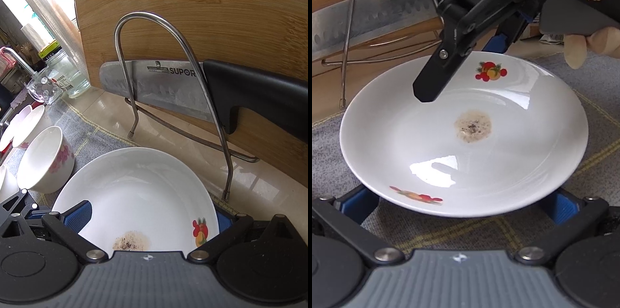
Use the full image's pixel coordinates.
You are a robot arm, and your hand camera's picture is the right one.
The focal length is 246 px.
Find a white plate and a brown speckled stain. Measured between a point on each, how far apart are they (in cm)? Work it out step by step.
White plate: pixel (429, 152), depth: about 16.7 cm
Brown speckled stain: pixel (472, 125), depth: about 18.7 cm
Difference across the image: about 3.6 cm
Depth difference = 18.7 - 16.7 = 2.0 cm
Distance = sqrt(difference across the image^2 + depth difference^2) = sqrt(3.6^2 + 2.0^2) = 4.1 cm
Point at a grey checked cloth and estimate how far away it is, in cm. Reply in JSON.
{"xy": [610, 133], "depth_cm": 19.0}
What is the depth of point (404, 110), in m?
0.192
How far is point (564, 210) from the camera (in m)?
0.101
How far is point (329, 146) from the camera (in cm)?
19.1
